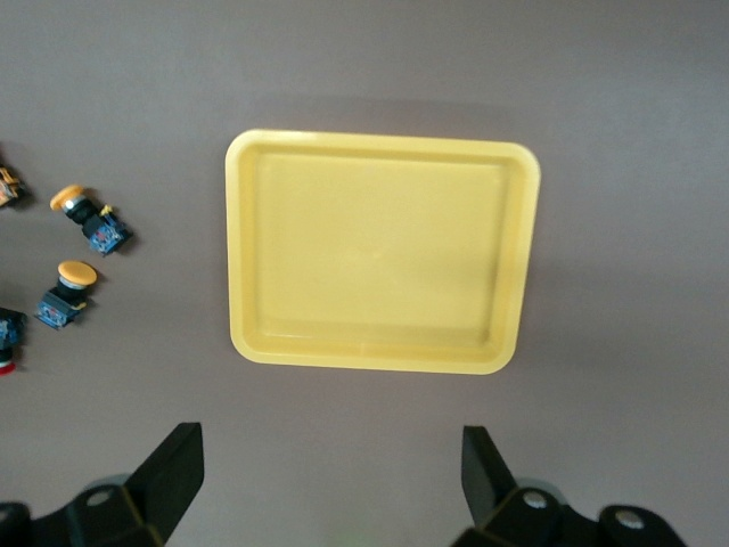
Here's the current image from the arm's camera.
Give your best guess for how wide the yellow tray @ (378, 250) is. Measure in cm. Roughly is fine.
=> 33 centimetres.
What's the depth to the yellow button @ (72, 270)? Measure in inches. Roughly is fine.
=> 20 inches.
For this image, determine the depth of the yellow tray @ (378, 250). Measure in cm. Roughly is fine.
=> 52 centimetres.
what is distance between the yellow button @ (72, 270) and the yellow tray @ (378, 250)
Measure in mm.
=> 352 millimetres.
